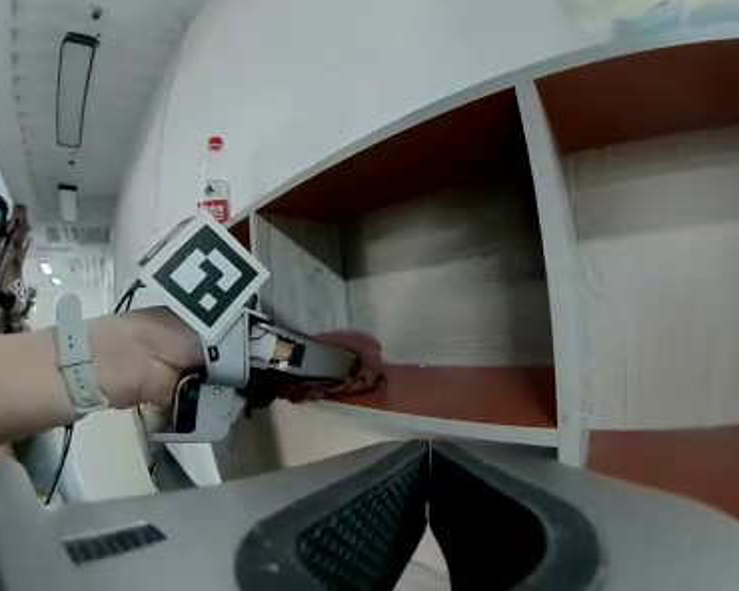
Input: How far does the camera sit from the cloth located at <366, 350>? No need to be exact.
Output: 0.30 meters
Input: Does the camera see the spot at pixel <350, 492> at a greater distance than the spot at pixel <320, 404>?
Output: No
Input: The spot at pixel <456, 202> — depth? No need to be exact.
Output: 0.31 meters
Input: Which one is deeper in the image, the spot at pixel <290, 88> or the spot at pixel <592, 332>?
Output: The spot at pixel <290, 88>
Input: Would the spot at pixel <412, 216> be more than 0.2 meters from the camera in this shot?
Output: Yes
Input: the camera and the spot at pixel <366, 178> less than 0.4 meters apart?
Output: Yes
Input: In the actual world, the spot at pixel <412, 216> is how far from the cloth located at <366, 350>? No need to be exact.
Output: 0.17 meters
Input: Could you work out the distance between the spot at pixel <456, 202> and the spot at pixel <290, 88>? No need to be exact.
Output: 0.43 meters
